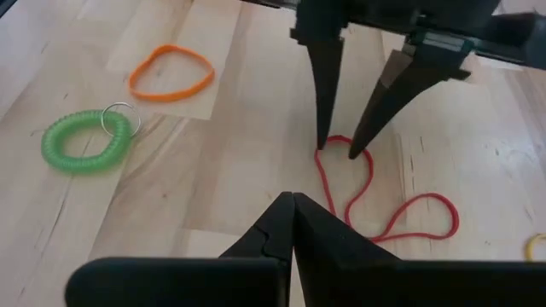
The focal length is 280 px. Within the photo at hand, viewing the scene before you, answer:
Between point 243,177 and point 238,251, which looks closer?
point 238,251

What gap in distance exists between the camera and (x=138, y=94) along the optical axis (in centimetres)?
20.4

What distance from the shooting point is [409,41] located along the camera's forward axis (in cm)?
14.7

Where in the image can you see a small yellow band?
(531, 246)

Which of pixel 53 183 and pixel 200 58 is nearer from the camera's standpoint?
pixel 53 183

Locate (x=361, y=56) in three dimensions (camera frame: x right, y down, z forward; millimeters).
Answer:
(81, -89, 248)

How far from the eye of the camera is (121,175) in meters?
0.176

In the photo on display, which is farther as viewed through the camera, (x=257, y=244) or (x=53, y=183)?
(x=53, y=183)

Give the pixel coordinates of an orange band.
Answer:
[171, 72]

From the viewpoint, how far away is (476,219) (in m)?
0.181

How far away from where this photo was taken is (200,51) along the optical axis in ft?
0.768

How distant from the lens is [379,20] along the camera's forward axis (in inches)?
5.81

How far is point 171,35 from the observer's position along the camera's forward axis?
24.1 cm

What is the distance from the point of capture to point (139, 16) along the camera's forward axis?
0.249 meters

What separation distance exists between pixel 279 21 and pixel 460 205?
0.215 meters

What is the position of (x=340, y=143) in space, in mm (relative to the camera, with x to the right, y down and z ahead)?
(51, -9, 201)

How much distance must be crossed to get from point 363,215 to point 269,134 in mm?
84

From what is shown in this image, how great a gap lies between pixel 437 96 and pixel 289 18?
15.2cm

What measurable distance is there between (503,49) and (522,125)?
133 millimetres
